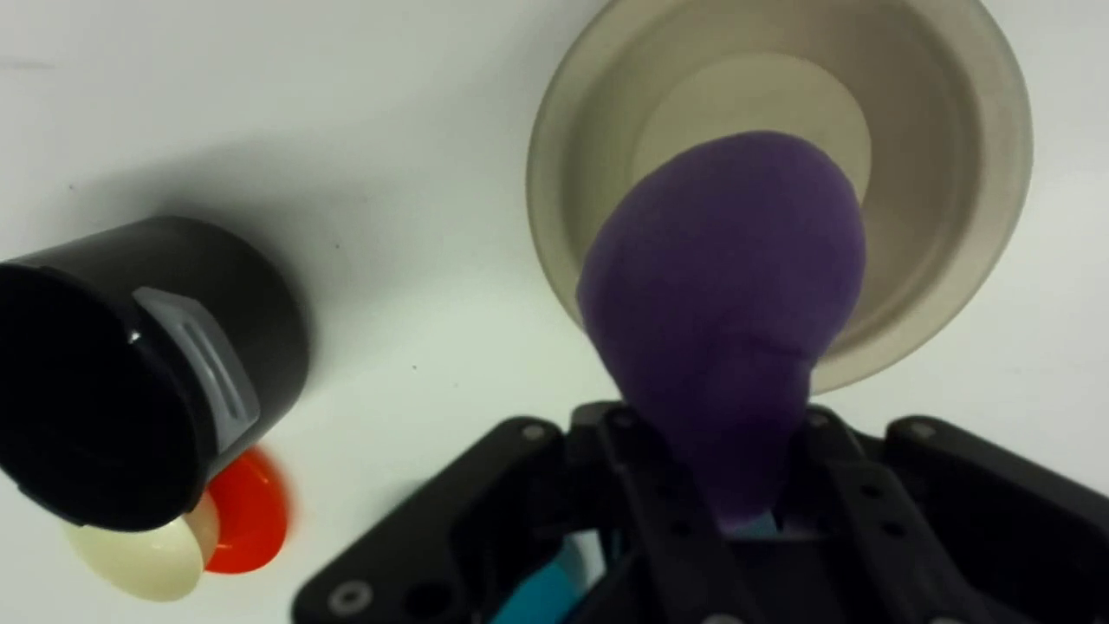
Q: Is the purple plush toy's width under 4 inches? Yes or no?
A: Yes
Q: Work out how far the cream-beige bowl seen at (879, 76) is from the camera's viewpoint. [inches] Round it.
A: 9
Q: Depth estimate for the purple plush toy, please. [inches] Round it.
A: 5
